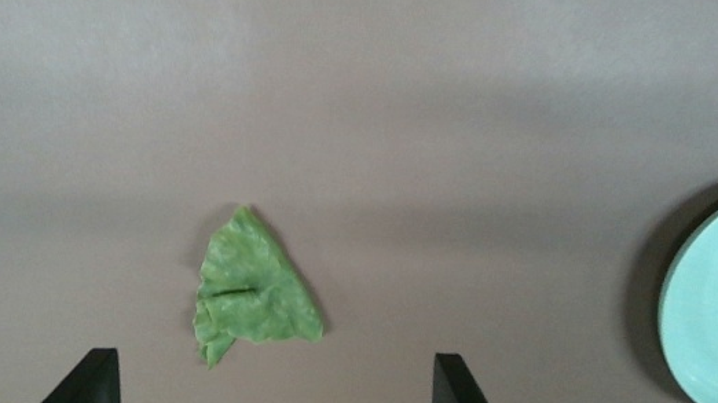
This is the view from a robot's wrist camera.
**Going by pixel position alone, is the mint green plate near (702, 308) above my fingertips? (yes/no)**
Yes.

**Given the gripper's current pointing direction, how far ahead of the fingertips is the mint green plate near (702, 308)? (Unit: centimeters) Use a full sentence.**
Measured along the approach axis, the fingertips are short of the mint green plate near (702, 308) by 22.7 centimeters.

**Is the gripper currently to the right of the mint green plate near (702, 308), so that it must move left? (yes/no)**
no

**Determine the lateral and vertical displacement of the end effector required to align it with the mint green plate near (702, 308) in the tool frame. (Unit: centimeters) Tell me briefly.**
It's 30.2 centimeters right and 5.6 centimeters down.

